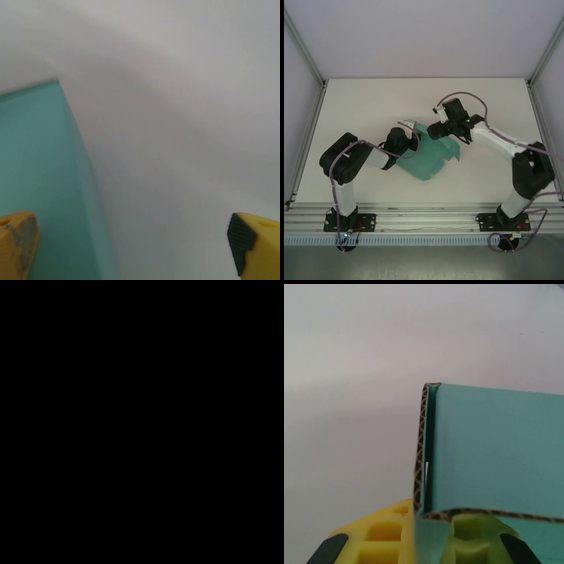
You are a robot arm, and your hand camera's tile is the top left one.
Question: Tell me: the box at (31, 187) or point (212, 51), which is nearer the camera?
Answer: the box at (31, 187)

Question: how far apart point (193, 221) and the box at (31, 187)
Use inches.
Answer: 6.1 in

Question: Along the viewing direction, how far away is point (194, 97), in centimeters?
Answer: 23.8 cm

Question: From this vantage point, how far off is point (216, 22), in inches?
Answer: 10.1 in

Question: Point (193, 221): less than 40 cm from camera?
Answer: yes

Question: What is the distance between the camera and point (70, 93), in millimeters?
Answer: 248 mm

